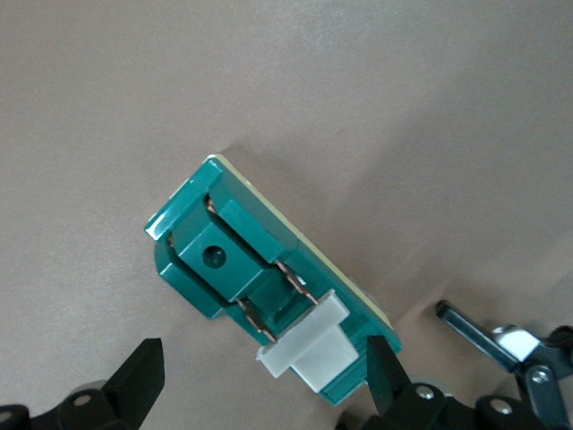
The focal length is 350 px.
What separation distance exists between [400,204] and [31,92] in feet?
0.600

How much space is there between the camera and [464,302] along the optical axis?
0.588ft

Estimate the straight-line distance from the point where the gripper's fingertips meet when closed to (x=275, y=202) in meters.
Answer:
0.067

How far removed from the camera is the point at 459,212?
170 mm

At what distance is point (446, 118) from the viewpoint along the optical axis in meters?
0.162

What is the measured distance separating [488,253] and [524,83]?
82 mm

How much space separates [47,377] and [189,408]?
0.079 metres

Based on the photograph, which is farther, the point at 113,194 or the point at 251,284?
the point at 113,194

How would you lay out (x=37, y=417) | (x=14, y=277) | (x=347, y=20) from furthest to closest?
(x=14, y=277) > (x=347, y=20) > (x=37, y=417)

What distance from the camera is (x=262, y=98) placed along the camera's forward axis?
0.160m

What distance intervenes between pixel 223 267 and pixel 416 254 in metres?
0.101

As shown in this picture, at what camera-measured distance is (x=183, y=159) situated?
0.543ft

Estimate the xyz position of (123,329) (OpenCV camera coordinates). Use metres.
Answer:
(-0.087, 0.060, 0.182)

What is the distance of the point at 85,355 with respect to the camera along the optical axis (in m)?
0.184

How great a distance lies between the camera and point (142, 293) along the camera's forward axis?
0.584 feet

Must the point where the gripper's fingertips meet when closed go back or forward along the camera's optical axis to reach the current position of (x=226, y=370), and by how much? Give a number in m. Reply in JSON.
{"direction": "forward", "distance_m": 0.022}

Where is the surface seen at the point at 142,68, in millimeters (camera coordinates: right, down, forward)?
(-67, -68, 158)

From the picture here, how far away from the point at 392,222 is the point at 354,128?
0.049m

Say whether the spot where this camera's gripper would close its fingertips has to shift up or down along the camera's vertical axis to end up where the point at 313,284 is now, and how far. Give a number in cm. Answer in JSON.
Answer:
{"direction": "up", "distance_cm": 3.2}

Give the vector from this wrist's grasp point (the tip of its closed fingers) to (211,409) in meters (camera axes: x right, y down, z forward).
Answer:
(-0.032, 0.047, 0.026)

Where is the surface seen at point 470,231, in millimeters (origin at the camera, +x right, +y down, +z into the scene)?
(91, 8, 172)

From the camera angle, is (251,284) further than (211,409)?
No

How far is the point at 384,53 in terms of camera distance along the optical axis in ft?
0.513

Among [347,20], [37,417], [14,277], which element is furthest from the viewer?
[14,277]

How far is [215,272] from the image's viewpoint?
0.126 m

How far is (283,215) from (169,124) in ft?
0.225
